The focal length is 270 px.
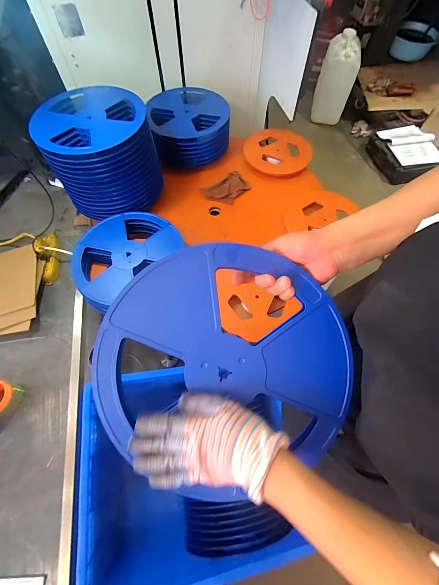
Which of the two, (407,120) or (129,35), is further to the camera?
(407,120)

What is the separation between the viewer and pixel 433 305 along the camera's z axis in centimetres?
22.7

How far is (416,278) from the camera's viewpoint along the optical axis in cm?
24.8

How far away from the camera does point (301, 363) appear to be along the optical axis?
0.36 metres

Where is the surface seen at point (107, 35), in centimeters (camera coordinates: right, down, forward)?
(-39.4, -90.3, 96.6)

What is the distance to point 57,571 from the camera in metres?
0.60

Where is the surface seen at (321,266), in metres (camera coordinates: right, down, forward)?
(0.126, -0.032, 0.339)

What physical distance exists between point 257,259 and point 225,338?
4.20 inches

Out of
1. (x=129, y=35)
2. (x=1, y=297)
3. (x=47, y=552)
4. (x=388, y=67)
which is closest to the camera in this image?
(x=47, y=552)

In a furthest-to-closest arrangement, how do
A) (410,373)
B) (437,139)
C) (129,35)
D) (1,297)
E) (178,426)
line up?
(437,139) > (129,35) > (1,297) > (178,426) > (410,373)

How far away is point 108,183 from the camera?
0.86 meters

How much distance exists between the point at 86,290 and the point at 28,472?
473mm

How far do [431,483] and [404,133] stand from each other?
7.125 feet

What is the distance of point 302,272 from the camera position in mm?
342

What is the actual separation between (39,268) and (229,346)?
0.84 meters

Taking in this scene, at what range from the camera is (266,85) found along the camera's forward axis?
125.4cm

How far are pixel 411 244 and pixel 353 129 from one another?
2191mm

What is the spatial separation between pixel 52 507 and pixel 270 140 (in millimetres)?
1397

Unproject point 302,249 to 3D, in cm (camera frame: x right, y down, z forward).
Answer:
(10.3, -5.3, 34.0)

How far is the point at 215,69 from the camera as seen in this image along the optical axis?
1.19 meters

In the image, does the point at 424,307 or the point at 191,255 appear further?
the point at 191,255

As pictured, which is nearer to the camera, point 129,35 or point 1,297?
point 1,297

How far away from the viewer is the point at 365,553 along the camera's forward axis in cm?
23.8
